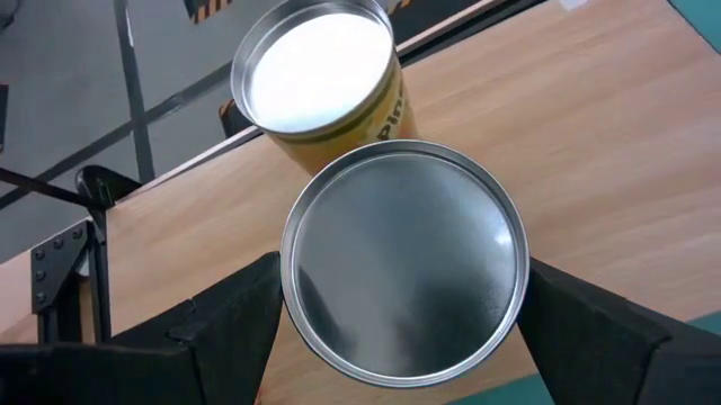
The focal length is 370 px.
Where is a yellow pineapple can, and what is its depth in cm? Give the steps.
Position in the image: (316, 78)
Edges: (240, 109), (396, 52)
Size in pixels = √((396 - 240)² + (109 - 52)²) = 166 px
Actual size ≈ 6.5 cm
Depth = focal length · actual size / size in pixels = 370 · 6.5 / 166 = 14.5 cm
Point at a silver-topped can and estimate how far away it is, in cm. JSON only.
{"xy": [402, 259], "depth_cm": 9.8}
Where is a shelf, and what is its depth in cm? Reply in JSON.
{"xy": [631, 134], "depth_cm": 19.4}
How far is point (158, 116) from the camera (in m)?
1.571
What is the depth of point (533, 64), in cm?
22.2
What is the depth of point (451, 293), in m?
0.093
